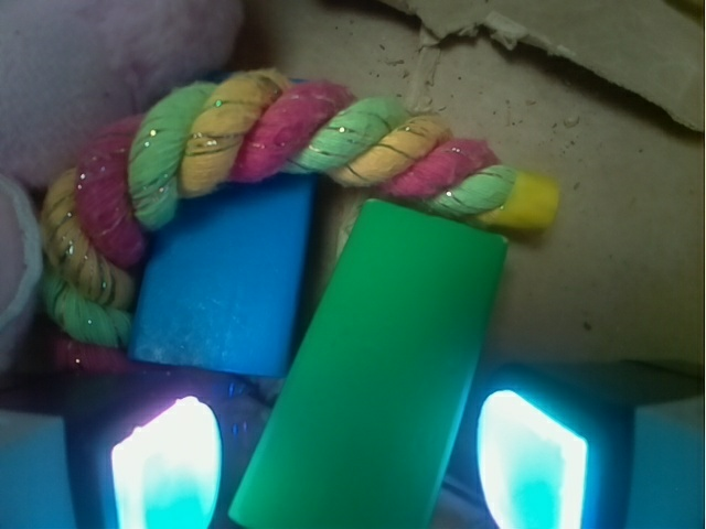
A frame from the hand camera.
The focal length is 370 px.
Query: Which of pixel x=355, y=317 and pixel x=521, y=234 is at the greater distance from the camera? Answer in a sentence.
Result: Out of pixel x=355, y=317 and pixel x=521, y=234, the one further from the camera is pixel x=521, y=234.
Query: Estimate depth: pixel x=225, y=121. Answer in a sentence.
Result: From the lens, pixel x=225, y=121 is about 67 mm away.
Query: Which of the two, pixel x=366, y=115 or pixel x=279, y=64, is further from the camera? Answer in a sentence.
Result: Comparing pixel x=366, y=115 with pixel x=279, y=64, the object at greater depth is pixel x=279, y=64.
